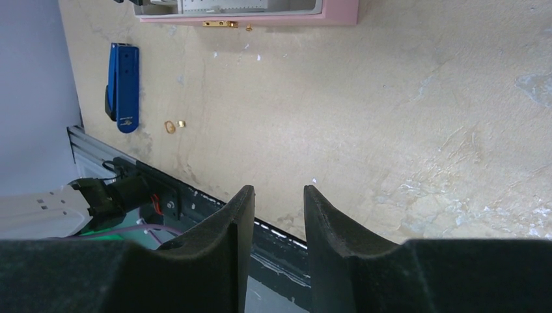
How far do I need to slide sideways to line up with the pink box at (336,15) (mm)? 46 mm to the right
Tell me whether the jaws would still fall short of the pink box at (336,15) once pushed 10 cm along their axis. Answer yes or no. yes
